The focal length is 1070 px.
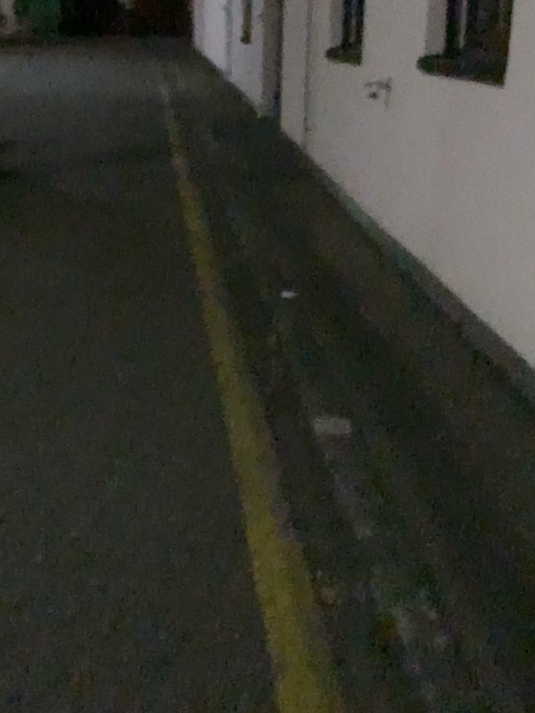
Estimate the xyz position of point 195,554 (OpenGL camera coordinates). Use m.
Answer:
(-0.19, -0.51, -2.77)

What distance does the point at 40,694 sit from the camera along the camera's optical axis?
2.18 meters

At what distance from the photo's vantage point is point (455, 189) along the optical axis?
4.37 m

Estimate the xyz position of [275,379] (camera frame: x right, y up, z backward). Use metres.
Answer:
(0.03, -0.08, -3.97)

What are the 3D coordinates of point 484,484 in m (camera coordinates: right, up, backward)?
(0.62, -0.36, -3.13)

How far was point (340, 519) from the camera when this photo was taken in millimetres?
2973

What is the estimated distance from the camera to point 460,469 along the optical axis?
3226 mm

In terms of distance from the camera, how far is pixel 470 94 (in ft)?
13.7

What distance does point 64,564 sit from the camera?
2.66 metres

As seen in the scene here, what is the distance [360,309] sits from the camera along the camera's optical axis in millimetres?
4754

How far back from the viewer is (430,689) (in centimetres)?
226

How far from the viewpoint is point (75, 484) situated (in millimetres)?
3103
